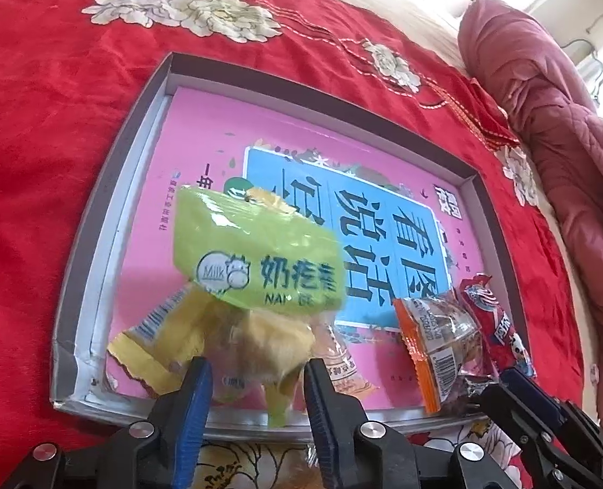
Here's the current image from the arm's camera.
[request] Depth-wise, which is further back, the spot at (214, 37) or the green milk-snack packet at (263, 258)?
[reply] The spot at (214, 37) is further.
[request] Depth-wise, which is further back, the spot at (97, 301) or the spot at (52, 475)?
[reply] The spot at (97, 301) is further.
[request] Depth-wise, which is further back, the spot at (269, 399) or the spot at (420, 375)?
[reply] The spot at (420, 375) is further.
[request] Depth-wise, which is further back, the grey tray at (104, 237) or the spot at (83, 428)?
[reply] The grey tray at (104, 237) is further.
